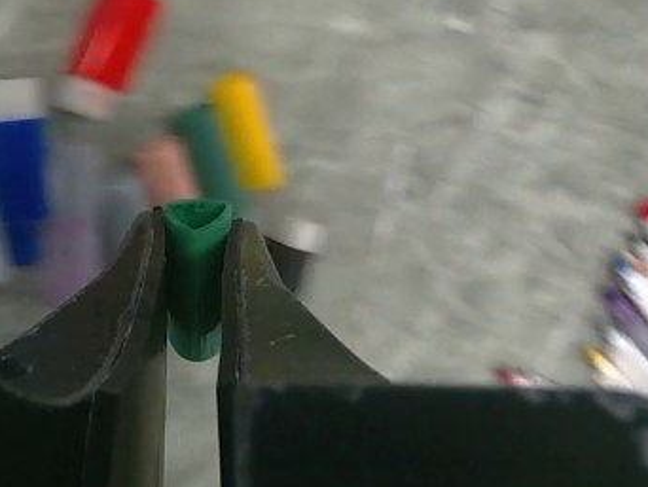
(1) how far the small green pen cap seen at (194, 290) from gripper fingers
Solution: ~1.8 centimeters.
